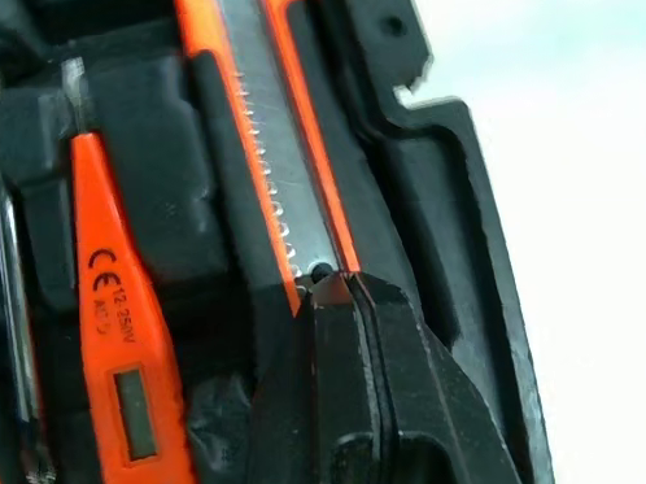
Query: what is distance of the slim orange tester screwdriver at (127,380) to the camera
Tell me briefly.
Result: Roughly 96 millimeters.
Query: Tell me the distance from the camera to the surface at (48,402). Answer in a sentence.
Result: It's 100 millimeters away.
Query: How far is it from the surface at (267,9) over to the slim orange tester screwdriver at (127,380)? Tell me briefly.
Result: Close to 84 millimeters.
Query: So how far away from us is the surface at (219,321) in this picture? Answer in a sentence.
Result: Its depth is about 106 millimeters.
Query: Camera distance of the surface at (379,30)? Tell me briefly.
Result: Close to 107 millimeters.
